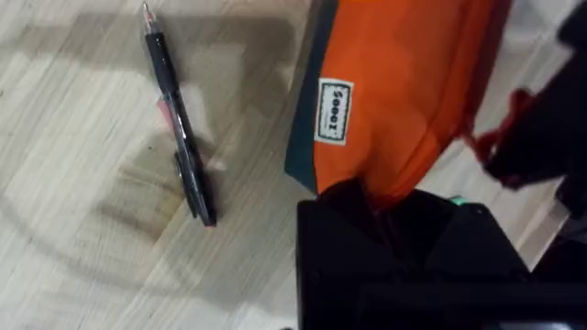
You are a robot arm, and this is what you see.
Need depth of the small white label from the camera. Roughly is fine. Tell me briefly. The small white label sits about 194 mm away.
Let me know the length of the small white label. Roughly is fine. Tell me briefly. It measures roughly 36 mm.
Estimate how far the small white label @ (333, 111) lies from the black pen @ (190, 168) in the physical scene. Roughly is fine. Tell me briefly. Around 100 mm, point to point.
